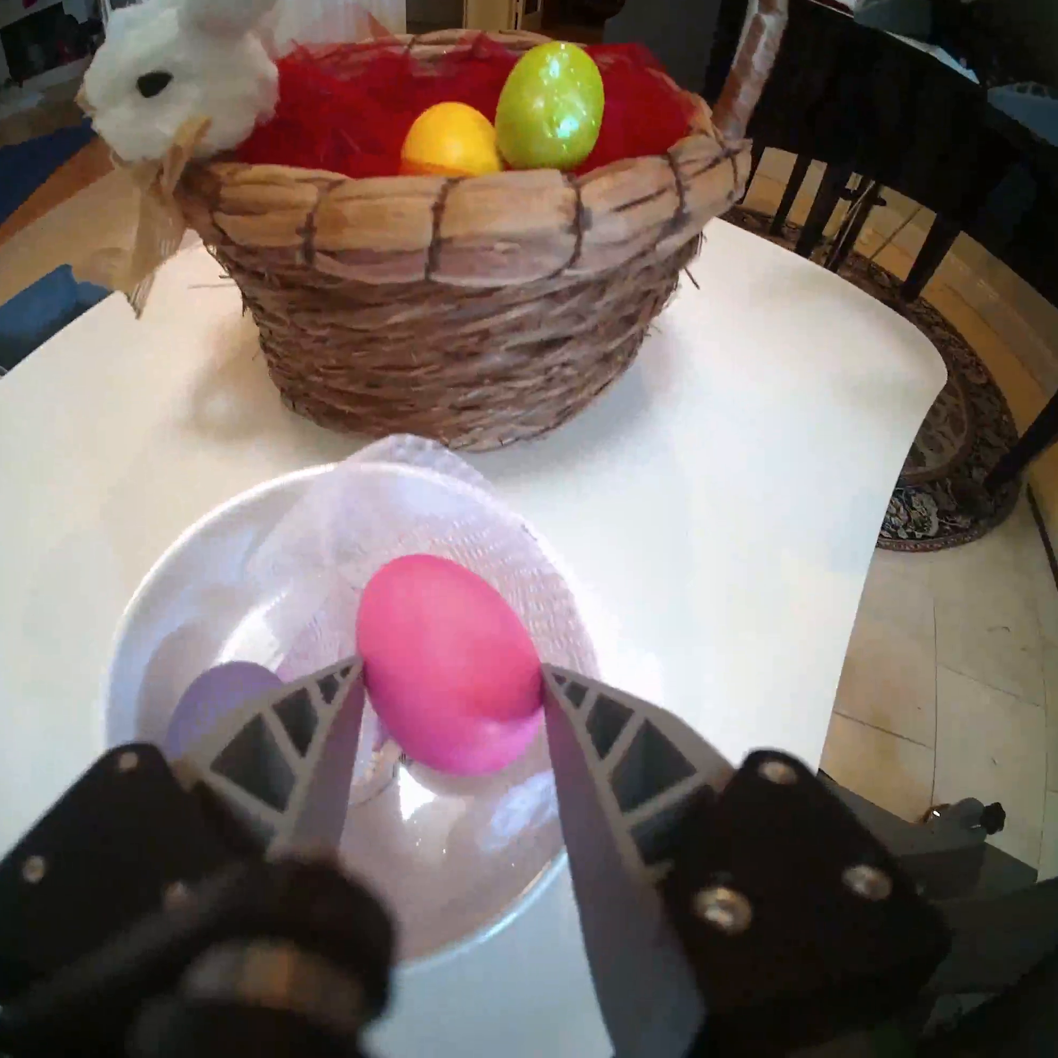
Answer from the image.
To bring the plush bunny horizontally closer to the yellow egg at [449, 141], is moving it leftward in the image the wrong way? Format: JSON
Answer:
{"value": "yes"}
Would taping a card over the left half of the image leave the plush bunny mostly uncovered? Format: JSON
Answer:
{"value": "no"}
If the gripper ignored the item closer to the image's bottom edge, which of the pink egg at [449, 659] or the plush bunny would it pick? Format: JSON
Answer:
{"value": "the plush bunny"}
